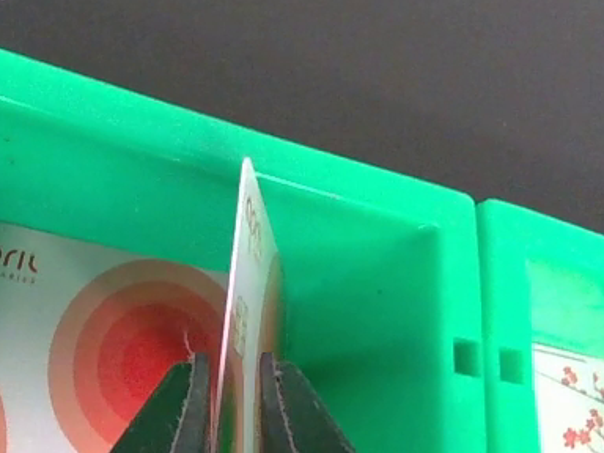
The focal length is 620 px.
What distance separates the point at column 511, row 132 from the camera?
10.7 inches
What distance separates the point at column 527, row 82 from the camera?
11.3 inches
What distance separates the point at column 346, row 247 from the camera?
5.5 inches
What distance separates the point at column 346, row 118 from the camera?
9.2 inches
